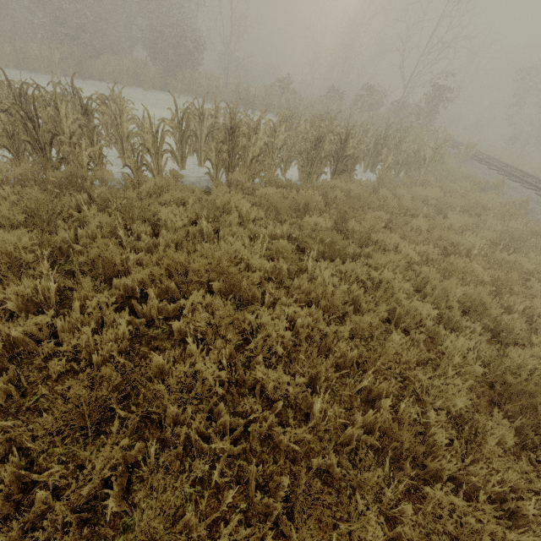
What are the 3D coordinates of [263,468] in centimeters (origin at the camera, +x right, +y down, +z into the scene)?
(-7, 181, 247)

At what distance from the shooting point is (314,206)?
21.1ft

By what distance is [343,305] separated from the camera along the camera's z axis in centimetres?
398

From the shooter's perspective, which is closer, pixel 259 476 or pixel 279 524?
pixel 279 524

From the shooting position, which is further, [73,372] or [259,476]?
[73,372]

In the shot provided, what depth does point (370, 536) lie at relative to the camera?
6.66 ft

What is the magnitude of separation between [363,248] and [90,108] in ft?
24.1

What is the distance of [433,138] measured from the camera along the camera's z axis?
17188mm

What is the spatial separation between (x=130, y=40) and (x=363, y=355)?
1238 inches

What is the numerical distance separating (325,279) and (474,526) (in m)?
3.05

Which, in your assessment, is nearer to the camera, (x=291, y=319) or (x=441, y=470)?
(x=441, y=470)

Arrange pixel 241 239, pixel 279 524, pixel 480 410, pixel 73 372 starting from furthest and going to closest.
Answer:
1. pixel 241 239
2. pixel 480 410
3. pixel 73 372
4. pixel 279 524

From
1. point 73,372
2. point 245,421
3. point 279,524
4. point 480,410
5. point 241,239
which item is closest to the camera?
point 279,524

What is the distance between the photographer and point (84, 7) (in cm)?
1791

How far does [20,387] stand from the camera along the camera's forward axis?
2656 mm

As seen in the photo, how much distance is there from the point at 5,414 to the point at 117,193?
3.54 metres

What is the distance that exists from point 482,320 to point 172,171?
23.8ft

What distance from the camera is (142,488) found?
2.22m

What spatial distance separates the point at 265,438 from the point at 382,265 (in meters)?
3.34

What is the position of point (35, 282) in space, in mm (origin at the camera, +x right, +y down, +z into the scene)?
(-2815, 147, 3234)

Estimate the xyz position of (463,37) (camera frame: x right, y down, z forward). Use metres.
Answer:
(13.53, -16.32, 18.95)

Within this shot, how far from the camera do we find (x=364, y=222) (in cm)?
614

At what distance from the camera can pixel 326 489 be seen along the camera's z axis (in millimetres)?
2438
